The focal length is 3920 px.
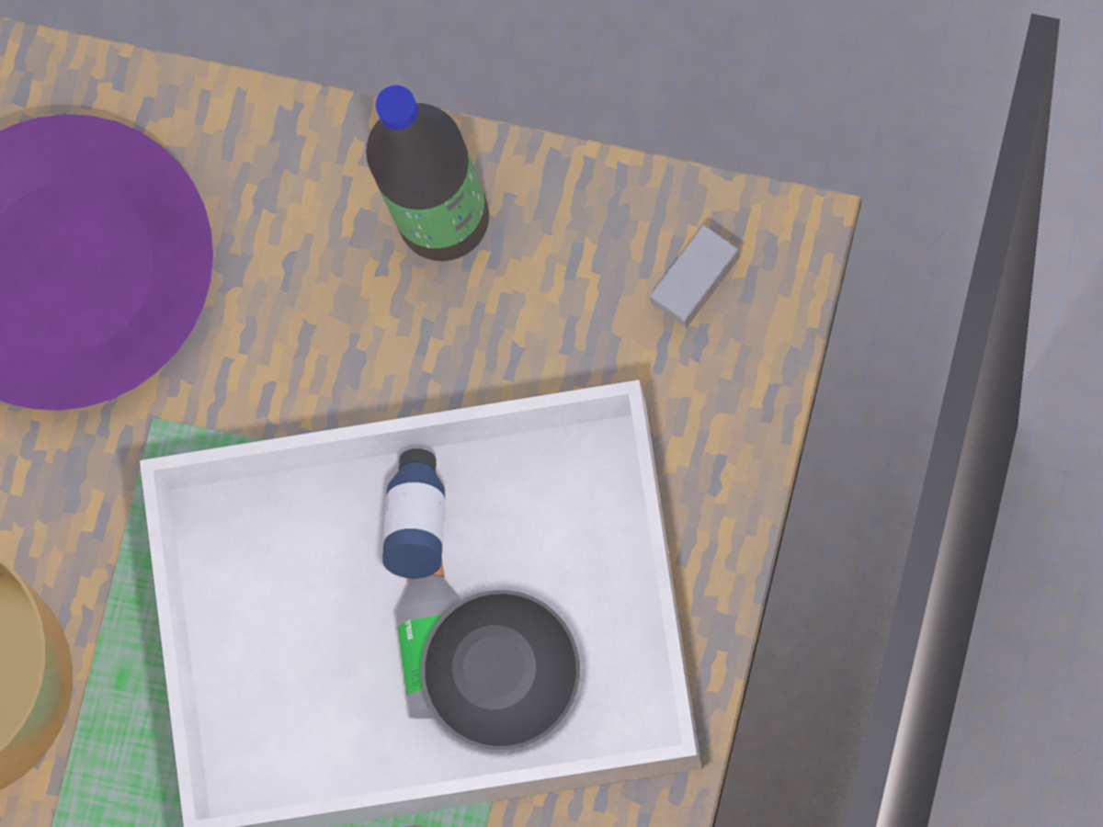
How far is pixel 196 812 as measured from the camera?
3.04m

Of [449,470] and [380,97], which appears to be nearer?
[380,97]

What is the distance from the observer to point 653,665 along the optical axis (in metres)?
3.10

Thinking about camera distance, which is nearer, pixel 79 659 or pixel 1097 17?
pixel 79 659

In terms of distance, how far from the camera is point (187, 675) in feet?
10.18

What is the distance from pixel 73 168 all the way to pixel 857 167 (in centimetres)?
99.5

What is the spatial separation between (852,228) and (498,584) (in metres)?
0.41

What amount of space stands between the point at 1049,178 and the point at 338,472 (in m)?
1.05

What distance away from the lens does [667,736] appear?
308.7cm

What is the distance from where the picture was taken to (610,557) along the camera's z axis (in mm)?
3124

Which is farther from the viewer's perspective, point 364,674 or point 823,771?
point 823,771

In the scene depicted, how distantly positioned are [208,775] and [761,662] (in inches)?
34.18

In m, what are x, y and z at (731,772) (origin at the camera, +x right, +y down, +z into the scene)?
(0.175, 0.349, 3.815)

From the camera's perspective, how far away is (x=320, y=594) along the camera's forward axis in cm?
313.8

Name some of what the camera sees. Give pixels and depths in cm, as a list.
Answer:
- bowl (500, 670): 306.3 cm
- bottle (426, 176): 300.2 cm

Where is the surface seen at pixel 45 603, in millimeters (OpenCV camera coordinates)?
(-405, 152, 3137)

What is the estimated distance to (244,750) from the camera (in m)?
3.12

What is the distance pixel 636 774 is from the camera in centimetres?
306.1
